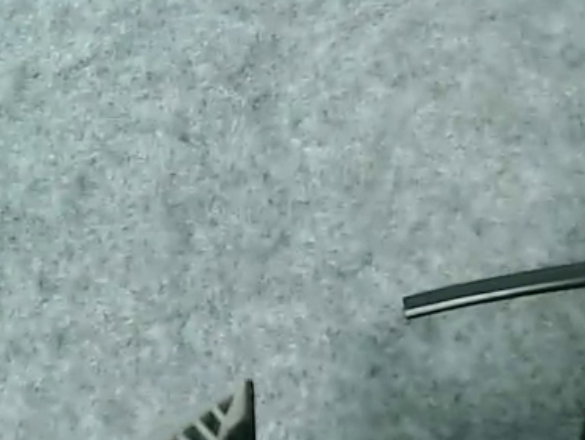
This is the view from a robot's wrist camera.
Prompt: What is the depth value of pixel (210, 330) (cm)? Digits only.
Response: 17.8

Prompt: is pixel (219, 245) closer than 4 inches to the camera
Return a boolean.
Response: false

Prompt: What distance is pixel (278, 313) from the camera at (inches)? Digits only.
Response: 6.8

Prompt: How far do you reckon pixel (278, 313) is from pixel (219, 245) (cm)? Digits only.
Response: 2.5

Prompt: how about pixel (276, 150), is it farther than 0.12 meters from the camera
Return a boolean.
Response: true

